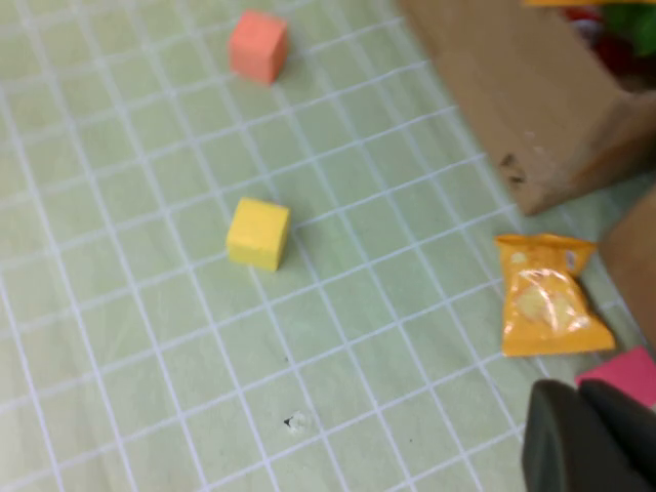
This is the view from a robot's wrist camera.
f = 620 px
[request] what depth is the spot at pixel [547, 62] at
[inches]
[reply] Depth: 15.4 in.
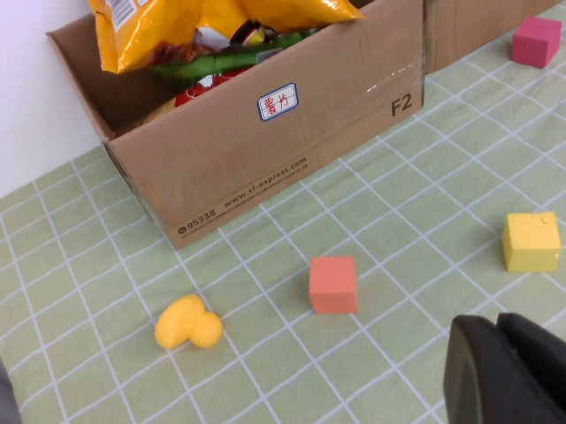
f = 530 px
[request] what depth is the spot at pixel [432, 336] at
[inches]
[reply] Depth: 16.7 in.
